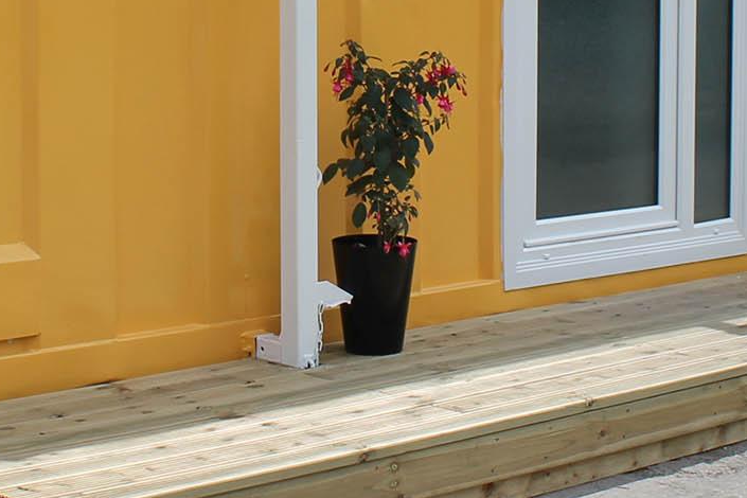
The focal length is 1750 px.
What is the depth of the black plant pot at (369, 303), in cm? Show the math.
Edge pixels: (372, 233), (372, 356)
Real size ≈ 32.6 cm
Size in pixels = 356 - 233 = 123 px
Distance from the camera = focal length × real size / size in pixels = 1750 × 32.6 / 123 = 463.8 cm
